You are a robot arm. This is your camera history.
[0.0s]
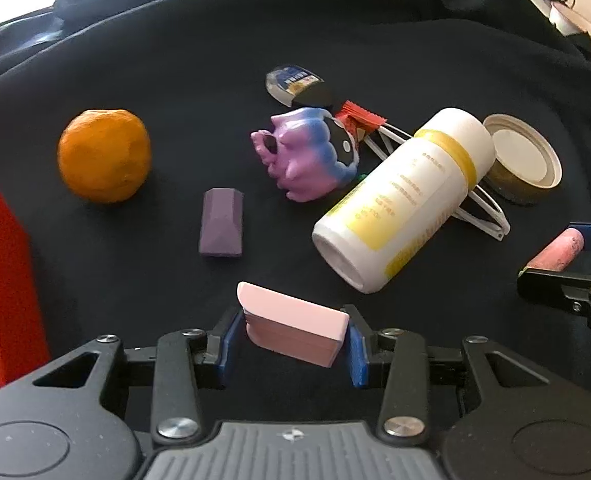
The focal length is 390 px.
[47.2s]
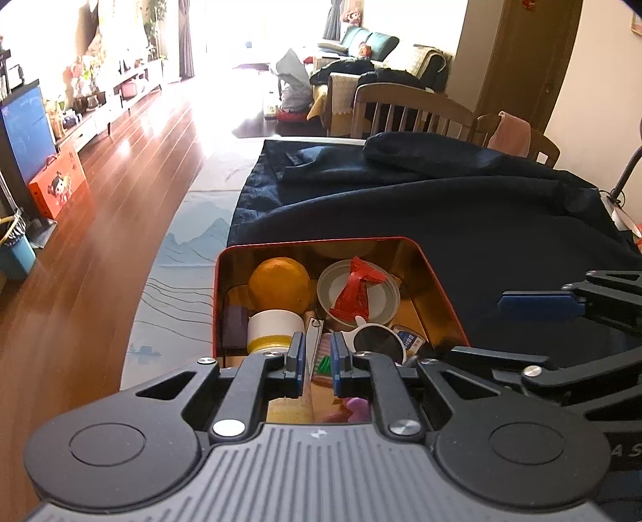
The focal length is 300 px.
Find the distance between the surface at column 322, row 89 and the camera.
approx. 1.890 m

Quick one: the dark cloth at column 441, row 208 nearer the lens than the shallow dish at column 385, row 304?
no

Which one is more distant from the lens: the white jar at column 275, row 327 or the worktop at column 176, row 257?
the worktop

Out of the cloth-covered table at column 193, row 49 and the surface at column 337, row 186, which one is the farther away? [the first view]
the cloth-covered table at column 193, row 49

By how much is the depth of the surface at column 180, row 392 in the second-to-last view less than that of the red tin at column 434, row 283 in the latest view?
0.174 m

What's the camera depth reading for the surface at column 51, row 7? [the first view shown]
approx. 0.317 m

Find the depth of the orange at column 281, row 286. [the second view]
approx. 0.235 m

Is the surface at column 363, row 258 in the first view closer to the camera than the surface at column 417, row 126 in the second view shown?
yes

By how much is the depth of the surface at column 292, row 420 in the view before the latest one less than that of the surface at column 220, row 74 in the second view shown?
3.314 m

